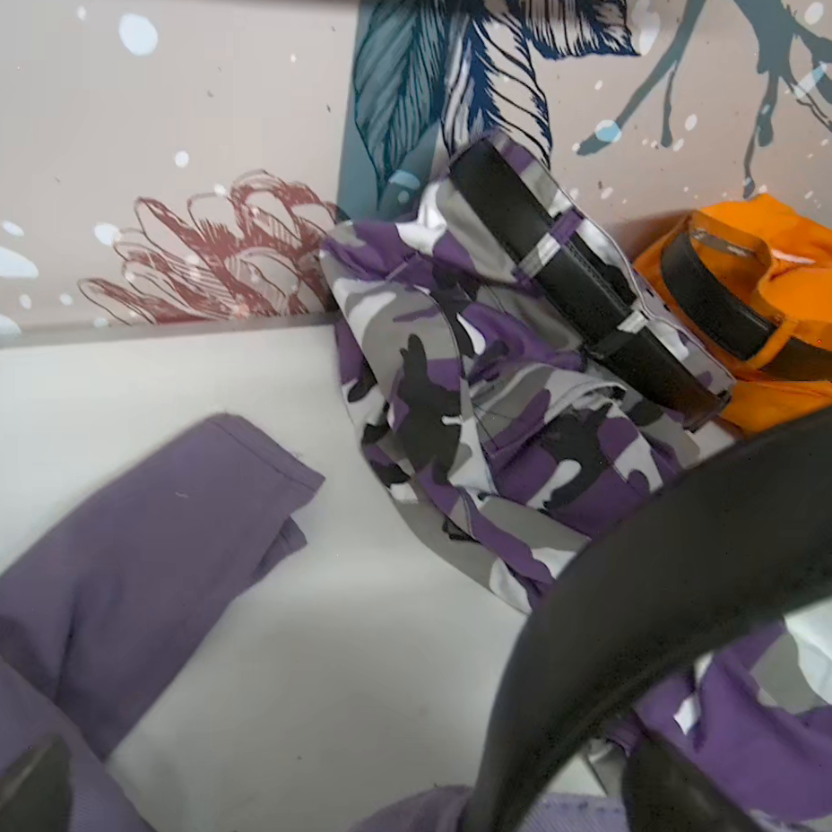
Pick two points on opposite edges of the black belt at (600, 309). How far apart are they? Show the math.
Actual span: about 26.0 cm
Opposite edges: (468, 148), (695, 424)
Apparent span = sqrt((695 - 468)^2 + (424 - 148)^2) = 357 px
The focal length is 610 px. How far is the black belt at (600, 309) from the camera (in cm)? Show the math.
Distance from the camera = focal length * actual span / apparent span = 610 * 26.0 / 357 = 44.4 cm
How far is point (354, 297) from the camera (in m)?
0.44
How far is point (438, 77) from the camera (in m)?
0.48
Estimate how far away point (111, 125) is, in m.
0.43
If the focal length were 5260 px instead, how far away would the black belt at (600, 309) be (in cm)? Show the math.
Distance from the camera = focal length * actual span / apparent span = 5260 * 26.0 / 357 = 383.1 cm
